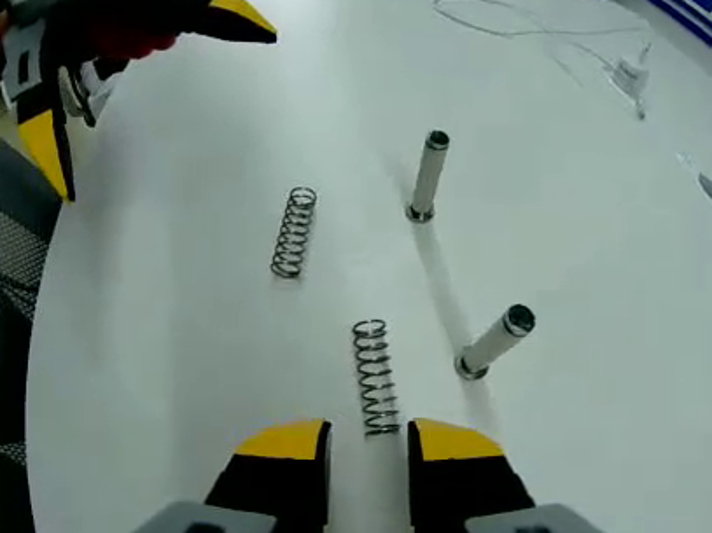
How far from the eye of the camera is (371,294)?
184 millimetres

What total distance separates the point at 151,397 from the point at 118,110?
0.872 ft

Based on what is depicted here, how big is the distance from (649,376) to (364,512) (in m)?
0.173

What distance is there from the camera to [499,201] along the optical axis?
21.8 cm

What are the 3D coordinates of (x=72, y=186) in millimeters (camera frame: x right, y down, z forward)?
(-132, -35, 131)

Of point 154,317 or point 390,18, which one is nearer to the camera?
point 154,317

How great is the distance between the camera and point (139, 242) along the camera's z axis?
196 mm

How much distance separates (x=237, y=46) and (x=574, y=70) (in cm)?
38.2

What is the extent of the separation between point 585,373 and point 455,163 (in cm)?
15.5

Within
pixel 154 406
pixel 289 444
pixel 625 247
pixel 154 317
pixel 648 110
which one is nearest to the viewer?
pixel 289 444

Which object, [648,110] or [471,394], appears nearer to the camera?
[471,394]

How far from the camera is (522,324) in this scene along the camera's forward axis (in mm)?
115

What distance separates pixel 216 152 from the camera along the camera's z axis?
0.770ft

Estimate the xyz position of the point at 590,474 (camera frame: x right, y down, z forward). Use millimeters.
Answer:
(114, 105, 134)

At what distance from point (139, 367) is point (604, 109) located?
444 millimetres

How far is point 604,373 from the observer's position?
6.33 inches

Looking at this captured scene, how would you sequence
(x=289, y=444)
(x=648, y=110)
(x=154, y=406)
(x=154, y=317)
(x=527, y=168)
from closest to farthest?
(x=289, y=444) < (x=154, y=406) < (x=154, y=317) < (x=527, y=168) < (x=648, y=110)

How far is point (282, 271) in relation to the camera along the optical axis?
18.8cm

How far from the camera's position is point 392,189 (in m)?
0.220

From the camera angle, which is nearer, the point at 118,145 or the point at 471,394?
the point at 471,394

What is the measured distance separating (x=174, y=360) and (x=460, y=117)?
0.255 metres

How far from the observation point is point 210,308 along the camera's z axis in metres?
0.177

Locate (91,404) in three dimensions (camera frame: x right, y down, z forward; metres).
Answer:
(-0.137, 0.073, 0.145)
